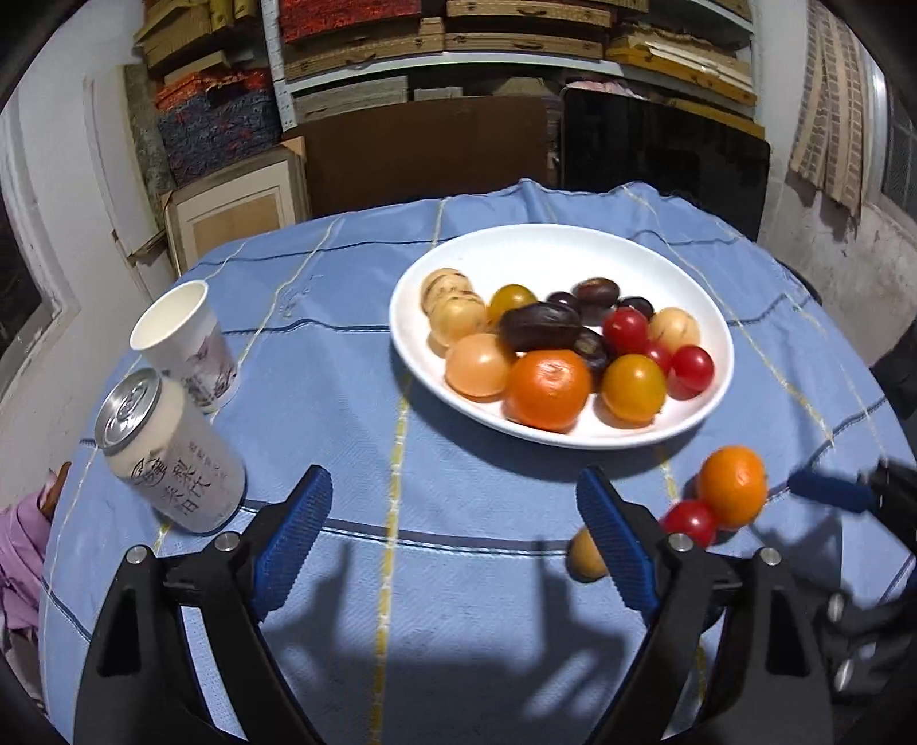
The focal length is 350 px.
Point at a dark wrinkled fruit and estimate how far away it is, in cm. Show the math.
Pixel: (539, 324)
Opposite edges: (498, 329), (580, 324)
Span in pixels = √((580 − 498)² + (329 − 324)²) = 82 px
Physical span ≈ 4.4 cm
Depth = focal length × physical span ÷ span in pixels = 350 × 4.4 ÷ 82 = 18.8 cm
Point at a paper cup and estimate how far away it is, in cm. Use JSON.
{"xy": [179, 337], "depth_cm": 17.6}
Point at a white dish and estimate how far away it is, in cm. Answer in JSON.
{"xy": [545, 259], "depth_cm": 31.7}
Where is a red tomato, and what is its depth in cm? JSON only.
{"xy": [692, 365], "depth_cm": 18.1}
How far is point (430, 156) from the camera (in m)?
1.002
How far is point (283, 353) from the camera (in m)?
0.268
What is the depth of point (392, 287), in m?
0.323
